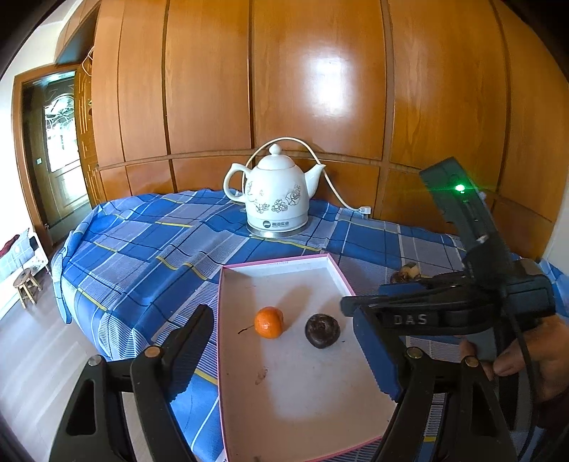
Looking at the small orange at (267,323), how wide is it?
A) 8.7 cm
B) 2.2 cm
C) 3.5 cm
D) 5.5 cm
C) 3.5 cm
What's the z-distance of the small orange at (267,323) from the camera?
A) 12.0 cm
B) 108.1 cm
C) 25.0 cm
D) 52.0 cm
C) 25.0 cm
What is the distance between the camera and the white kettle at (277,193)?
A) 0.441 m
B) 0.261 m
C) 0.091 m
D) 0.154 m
A) 0.441 m
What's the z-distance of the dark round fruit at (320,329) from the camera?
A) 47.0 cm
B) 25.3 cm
B) 25.3 cm
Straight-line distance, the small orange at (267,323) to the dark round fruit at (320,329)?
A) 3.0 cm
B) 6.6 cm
B) 6.6 cm
